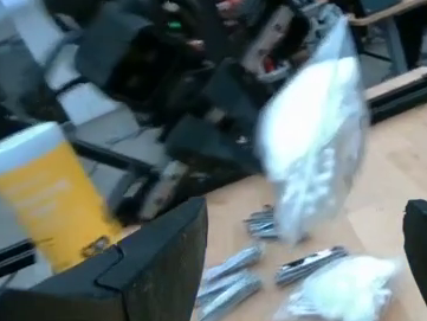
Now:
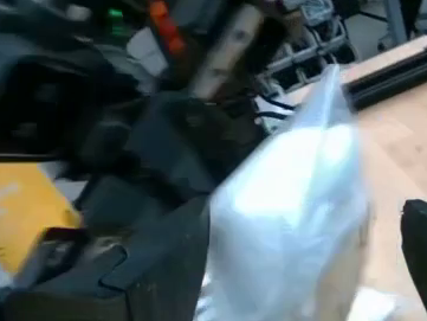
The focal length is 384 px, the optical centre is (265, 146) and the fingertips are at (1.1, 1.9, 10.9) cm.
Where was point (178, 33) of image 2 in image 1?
[236, 23]
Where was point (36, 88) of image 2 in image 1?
[146, 51]
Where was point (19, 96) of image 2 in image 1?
[137, 55]
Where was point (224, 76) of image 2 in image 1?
[266, 55]
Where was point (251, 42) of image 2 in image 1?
[284, 33]
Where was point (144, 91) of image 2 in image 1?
[208, 64]
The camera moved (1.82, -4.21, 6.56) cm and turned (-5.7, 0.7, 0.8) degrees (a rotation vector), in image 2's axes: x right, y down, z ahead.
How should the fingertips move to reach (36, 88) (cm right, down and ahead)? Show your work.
Same point in image 1: (146, 51)
Lens distortion: small
With the camera's turn undone = (146, 51) rotated by (5.7, -0.7, -0.8) degrees = (136, 11)
Shift in x = 136 - 36 = 100 px
Pixels from centre = 136 - 265 = -129 px
Depth = (focal length × move right - pixels from centre × move ahead) / shift = (384 × 1.82 - (-129) × 6.56) / 100 = (698.88 - (-846.24)) / 100 = 1545.12 / 100 = 15.5 cm
Right of the camera = (x - centre x) × depth / focal length = (36 - 265) × 15.5 / 384 = -9.2 cm
Down from the camera = (y - centre y) × depth / focal length = (88 - 146) × 15.5 / 384 = -2.3 cm
Offset = (right, down, depth) - fingertips = (-9.2, -2.3, 15.5) - (1.1, 1.9, 10.9) = (-10.3, -4.2, 4.6) cm
Would the fingertips close on that exact spot? no
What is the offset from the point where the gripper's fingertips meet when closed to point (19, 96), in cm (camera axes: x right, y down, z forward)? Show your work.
Same point in image 1: (137, 55)
Lens distortion: small
With the camera's turn undone = (137, 55) rotated by (5.7, -0.7, -0.8) degrees = (126, 15)
Shift in x = 126 - 19 = 107 px
Pixels from centre = 126 - 265 = -139 px
Depth = (focal length × move right - pixels from centre × move ahead) / shift = (384 × 1.82 - (-139) × 6.56) / 107 = (698.88 - (-911.84)) / 107 = 1610.72 / 107 = 15.1 cm
Right of the camera ≈ -9.9 cm
Down from the camera ≈ -2.0 cm
Offset = (right, down, depth) - fingertips = (-9.9, -2.0, 15.1) - (1.1, 1.9, 10.9) = (-11.0, -3.9, 4.2) cm
Would the fingertips close on that exact spot? no
